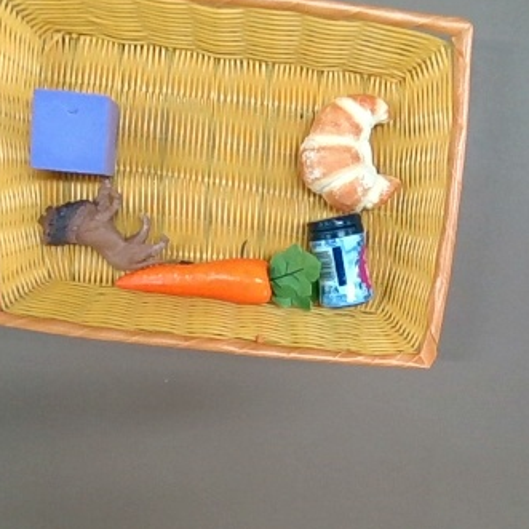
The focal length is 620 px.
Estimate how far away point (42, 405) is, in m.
0.60
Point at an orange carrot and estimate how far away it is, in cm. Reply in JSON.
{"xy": [238, 280], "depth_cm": 54.5}
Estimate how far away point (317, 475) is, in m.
0.61
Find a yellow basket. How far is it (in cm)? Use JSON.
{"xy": [221, 74], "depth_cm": 54.2}
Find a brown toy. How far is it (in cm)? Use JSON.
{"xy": [85, 224], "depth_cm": 53.6}
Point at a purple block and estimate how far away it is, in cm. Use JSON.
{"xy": [75, 125], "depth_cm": 49.0}
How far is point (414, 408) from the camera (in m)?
0.60
